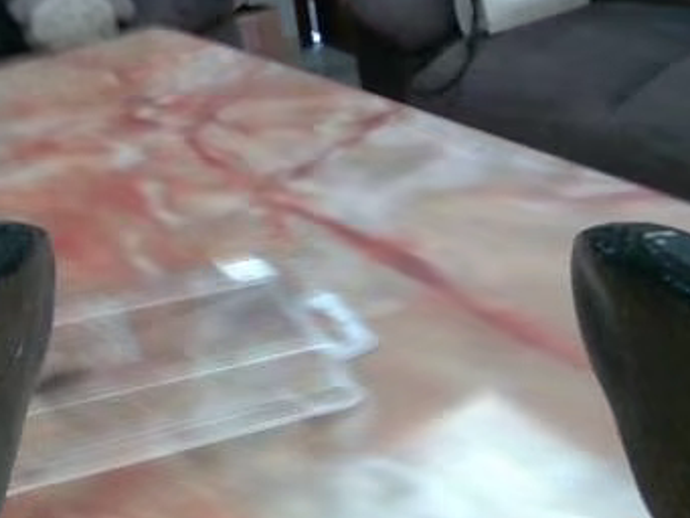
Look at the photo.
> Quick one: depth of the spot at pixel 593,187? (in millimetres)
481 mm
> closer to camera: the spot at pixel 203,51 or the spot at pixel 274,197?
the spot at pixel 274,197
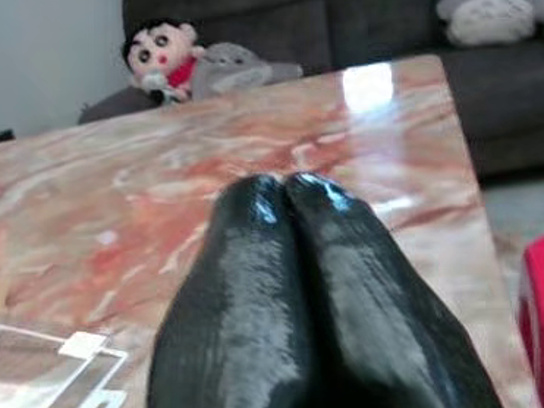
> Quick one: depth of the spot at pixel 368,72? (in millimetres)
855 mm
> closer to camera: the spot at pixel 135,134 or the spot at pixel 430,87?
the spot at pixel 430,87
